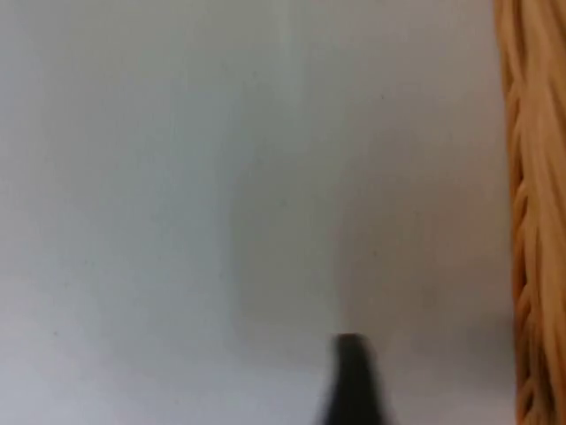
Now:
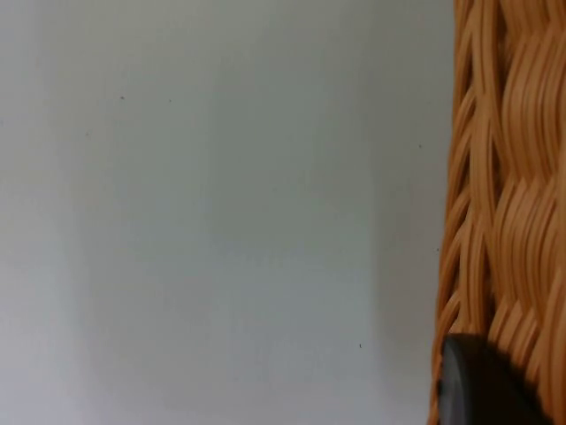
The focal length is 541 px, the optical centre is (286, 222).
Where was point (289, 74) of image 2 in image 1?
[275, 227]
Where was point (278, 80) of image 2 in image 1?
[254, 241]
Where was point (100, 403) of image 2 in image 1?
out of view
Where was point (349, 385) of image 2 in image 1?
out of view
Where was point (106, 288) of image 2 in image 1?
out of view
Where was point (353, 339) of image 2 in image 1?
out of view
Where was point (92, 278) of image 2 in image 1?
out of view
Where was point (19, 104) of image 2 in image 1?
out of view
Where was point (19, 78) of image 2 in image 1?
out of view
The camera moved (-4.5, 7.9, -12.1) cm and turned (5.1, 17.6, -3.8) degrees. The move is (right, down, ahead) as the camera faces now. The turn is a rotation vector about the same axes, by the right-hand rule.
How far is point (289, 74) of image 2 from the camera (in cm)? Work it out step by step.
Match in image 1: (275, 227)
Lens distortion: small
Without the rotation = (275, 227) rotated by (-5.1, -17.6, 3.8) degrees = (100, 271)
Shift in y = 271 - 74 = 197 px
Pixels from centre = 271 - 222 = 49 px
Depth = (focal length × move down - pixels from centre × move ahead) / shift = (541 × 7.9 - 49 × (-12.1)) / 197 = (4273.9 - (-592.9)) / 197 = 4866.8 / 197 = 24.7 cm
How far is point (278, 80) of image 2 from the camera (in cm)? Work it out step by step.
Match in image 1: (254, 241)
Lens distortion: small
Without the rotation = (254, 241) rotated by (-5.1, -17.6, 3.8) degrees = (75, 285)
Shift in y = 285 - 80 = 205 px
Pixels from centre = 285 - 222 = 63 px
Depth = (focal length × move down - pixels from centre × move ahead) / shift = (541 × 7.9 - 63 × (-12.1)) / 205 = (4273.9 - (-762.3)) / 205 = 5036.2 / 205 = 24.6 cm
